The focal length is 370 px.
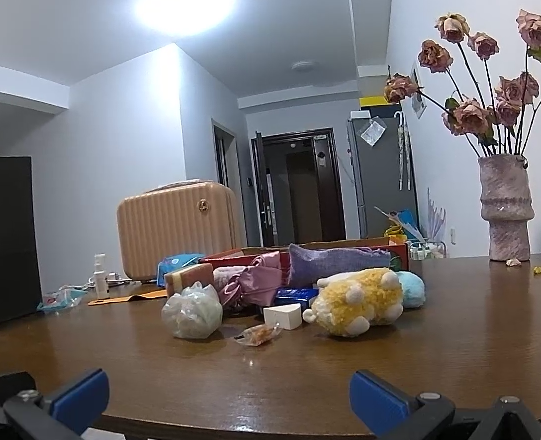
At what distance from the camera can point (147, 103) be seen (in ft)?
10.774

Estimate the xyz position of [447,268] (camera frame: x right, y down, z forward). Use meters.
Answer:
(0.369, 0.085, 0.703)

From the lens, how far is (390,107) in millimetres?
3295

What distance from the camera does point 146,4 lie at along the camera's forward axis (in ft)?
8.240

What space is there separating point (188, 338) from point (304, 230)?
189.81 inches

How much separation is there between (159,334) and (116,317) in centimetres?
16.0

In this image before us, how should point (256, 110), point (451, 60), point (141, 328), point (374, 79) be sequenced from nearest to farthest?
point (141, 328)
point (451, 60)
point (374, 79)
point (256, 110)

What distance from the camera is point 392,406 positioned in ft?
0.313

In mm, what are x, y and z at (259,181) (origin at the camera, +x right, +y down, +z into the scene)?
(-143, -531, 5143)

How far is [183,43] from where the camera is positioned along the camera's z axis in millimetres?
3299

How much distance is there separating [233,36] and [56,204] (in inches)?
99.29

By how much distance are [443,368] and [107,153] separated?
365.1cm

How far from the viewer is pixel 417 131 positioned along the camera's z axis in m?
2.767

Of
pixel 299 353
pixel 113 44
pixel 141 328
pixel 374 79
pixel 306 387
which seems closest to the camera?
pixel 306 387

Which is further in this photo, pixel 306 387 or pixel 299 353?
pixel 299 353

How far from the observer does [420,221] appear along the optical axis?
10.002 feet

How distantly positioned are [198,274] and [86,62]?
3.620m

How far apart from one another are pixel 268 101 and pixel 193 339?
4.946 meters

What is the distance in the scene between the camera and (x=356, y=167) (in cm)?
334.3

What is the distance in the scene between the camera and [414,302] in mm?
416

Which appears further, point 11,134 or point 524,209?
point 11,134

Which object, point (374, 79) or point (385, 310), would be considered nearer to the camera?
point (385, 310)

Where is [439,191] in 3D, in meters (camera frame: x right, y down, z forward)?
(1.122, -0.225, 2.287)
